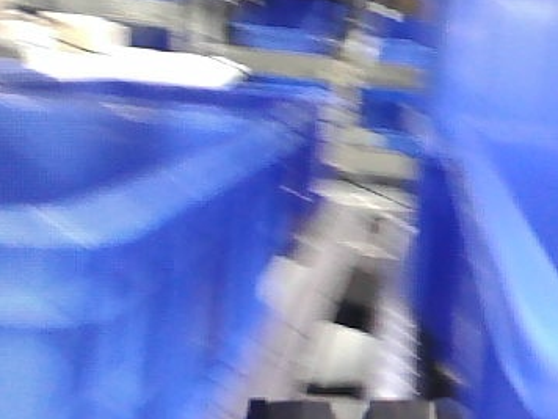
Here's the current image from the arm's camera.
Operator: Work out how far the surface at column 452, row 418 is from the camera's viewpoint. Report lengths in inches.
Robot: Somewhere near 4 inches.
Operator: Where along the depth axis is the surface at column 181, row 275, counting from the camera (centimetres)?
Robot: 37 centimetres or so.
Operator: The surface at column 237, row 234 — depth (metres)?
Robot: Estimated at 0.50 metres.
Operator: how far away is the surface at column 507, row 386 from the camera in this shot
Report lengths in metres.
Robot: Estimated at 0.20 metres.
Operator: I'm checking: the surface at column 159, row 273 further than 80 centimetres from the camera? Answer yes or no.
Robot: no
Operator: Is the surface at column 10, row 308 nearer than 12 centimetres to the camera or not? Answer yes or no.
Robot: no
